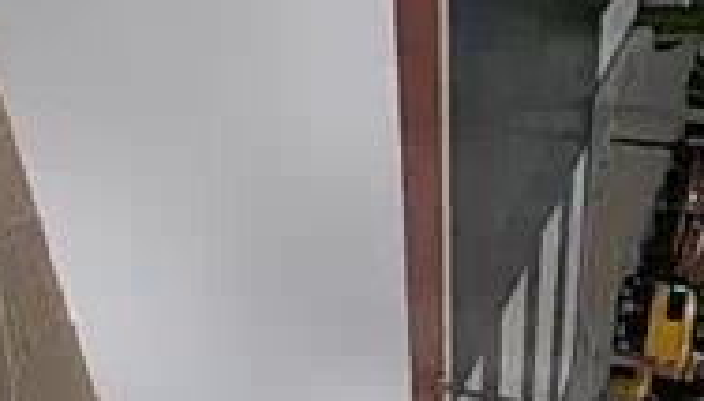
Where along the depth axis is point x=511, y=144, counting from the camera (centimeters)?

Roughly 454 centimeters.

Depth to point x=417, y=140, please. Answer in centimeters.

322 centimeters or so.

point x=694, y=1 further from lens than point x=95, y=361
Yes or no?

Yes

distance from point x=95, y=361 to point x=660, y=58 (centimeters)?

Close to 958 centimeters.

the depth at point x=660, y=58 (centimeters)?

Maybe 924 centimeters.

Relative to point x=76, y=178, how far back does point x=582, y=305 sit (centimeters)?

Close to 717 centimeters.

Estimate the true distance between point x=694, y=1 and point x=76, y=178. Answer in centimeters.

Estimated: 907 centimeters.

